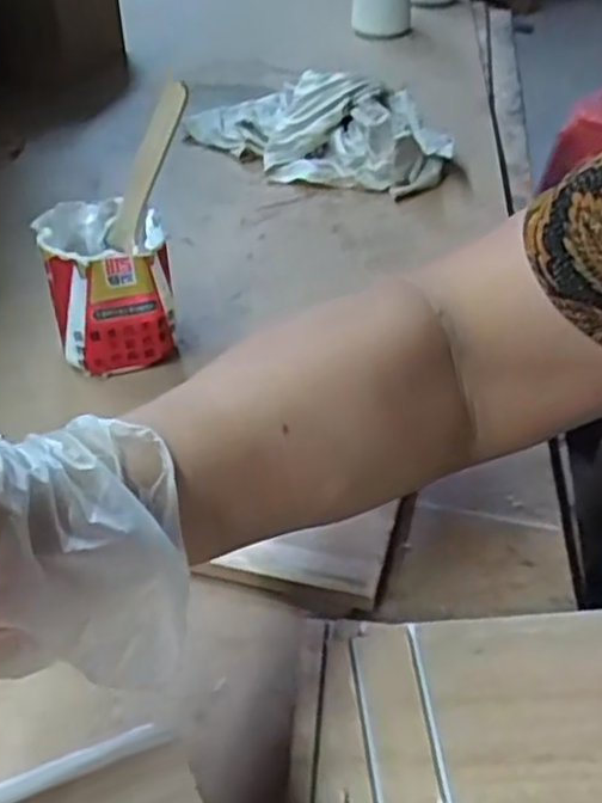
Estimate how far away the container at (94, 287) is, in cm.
48.5
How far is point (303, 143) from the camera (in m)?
0.655
